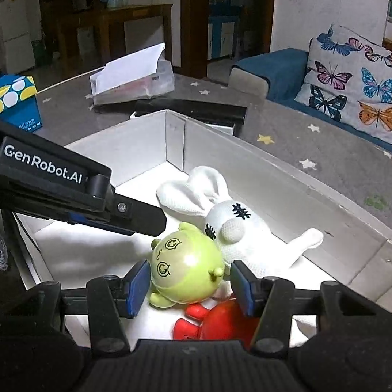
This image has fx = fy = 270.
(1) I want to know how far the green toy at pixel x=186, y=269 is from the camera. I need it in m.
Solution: Approx. 0.15 m
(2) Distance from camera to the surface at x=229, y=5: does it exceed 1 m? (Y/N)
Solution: Y
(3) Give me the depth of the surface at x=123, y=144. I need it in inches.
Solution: Approx. 11 in
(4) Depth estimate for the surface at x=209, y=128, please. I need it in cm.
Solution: Approx. 25 cm
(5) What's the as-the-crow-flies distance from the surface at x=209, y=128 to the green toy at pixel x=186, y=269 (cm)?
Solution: Approx. 14 cm
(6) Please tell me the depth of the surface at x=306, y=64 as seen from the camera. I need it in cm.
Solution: Approx. 133 cm
